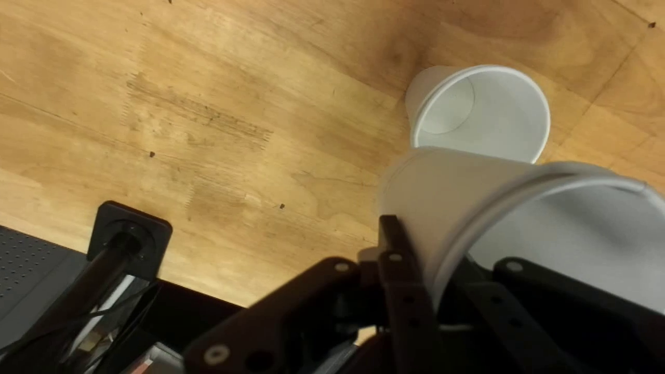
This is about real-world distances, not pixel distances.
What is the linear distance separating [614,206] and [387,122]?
24.0 cm

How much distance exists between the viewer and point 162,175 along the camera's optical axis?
0.389 m

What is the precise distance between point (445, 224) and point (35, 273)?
4.576 feet

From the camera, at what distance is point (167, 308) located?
3.516 feet

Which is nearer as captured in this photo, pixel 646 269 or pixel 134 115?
pixel 646 269

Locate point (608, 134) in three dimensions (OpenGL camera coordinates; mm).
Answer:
(270, 54, -376)

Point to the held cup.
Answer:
(447, 192)

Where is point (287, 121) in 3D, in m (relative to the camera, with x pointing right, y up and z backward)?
(-0.045, 0.065, -0.366)

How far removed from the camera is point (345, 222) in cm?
41.5

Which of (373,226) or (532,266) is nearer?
(532,266)

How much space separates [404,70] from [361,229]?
17.3 centimetres

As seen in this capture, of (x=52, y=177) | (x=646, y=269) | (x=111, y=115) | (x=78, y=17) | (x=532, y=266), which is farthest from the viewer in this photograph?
(x=52, y=177)

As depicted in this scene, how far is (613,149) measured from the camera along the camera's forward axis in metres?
0.382

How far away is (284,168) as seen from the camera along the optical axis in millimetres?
387

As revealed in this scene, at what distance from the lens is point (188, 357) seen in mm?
82

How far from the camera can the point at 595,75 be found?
0.351m

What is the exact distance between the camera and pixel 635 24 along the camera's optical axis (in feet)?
1.091

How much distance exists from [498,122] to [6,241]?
1.367 meters
